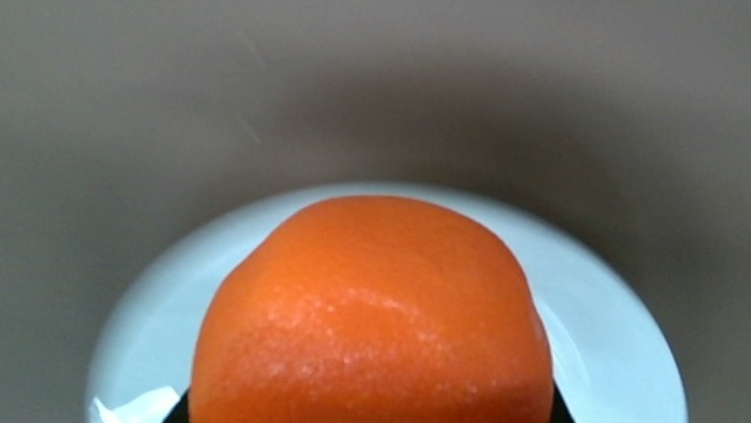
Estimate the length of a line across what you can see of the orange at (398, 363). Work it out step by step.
True size ≈ 6.7 cm
Endpoints: (194, 363), (551, 363)
Apparent size = 551 − 194 = 357 px
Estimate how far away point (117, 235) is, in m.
0.25
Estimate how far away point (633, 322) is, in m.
0.23
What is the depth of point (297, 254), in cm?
11.8
